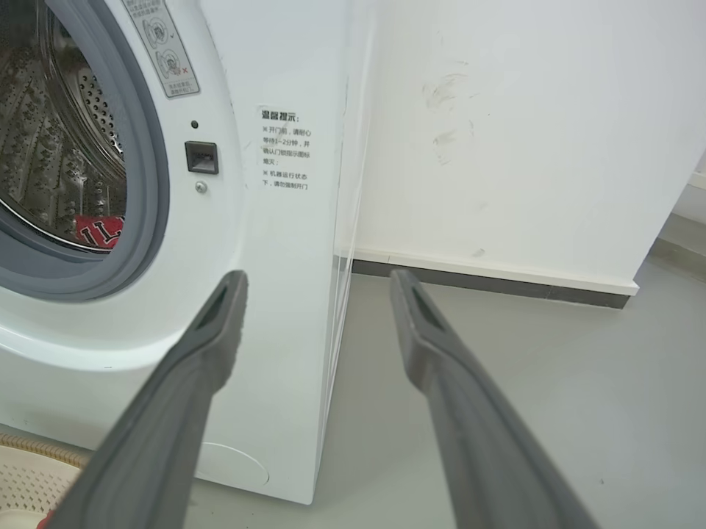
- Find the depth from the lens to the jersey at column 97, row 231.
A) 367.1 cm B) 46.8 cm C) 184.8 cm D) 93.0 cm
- B) 46.8 cm
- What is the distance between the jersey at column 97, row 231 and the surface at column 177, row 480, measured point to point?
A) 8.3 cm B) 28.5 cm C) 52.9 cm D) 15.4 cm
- C) 52.9 cm
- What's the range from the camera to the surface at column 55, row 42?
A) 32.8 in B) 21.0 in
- B) 21.0 in
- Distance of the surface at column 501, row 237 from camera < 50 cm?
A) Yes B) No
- B) No
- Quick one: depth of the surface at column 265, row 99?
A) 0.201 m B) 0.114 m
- A) 0.201 m
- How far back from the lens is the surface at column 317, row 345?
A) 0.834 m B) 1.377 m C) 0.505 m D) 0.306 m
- D) 0.306 m
